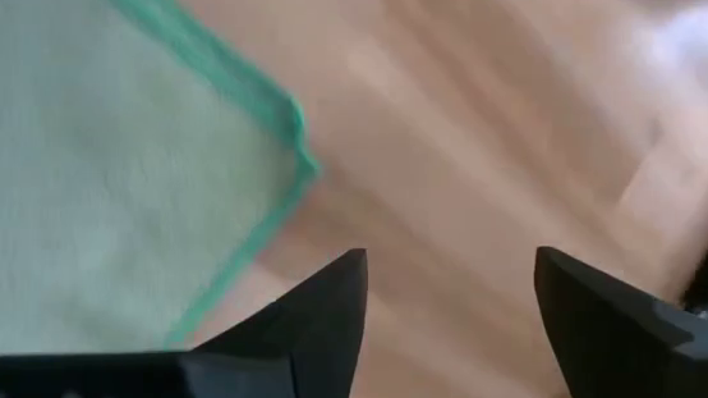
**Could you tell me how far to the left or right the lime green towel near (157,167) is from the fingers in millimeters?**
left 106

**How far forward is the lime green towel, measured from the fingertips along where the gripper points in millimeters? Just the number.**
50

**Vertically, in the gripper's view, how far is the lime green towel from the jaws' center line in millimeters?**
up 12

